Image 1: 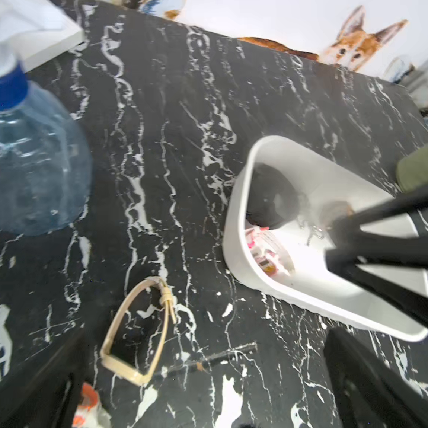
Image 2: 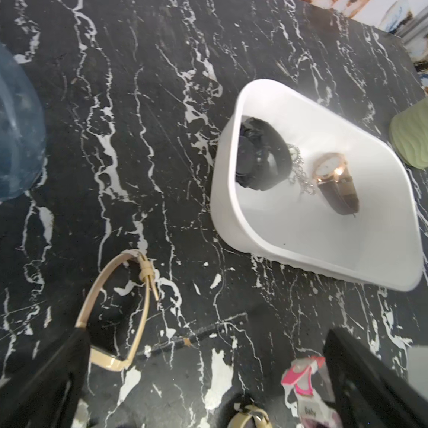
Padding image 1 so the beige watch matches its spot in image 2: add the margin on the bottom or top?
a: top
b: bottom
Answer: b
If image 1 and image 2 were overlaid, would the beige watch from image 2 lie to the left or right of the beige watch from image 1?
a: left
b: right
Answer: b
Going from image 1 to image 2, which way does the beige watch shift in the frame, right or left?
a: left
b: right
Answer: b
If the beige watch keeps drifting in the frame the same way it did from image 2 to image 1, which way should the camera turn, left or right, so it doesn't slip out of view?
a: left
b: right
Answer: a
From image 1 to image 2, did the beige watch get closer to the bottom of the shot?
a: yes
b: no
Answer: b
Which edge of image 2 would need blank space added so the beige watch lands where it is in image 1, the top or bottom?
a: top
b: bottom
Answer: a
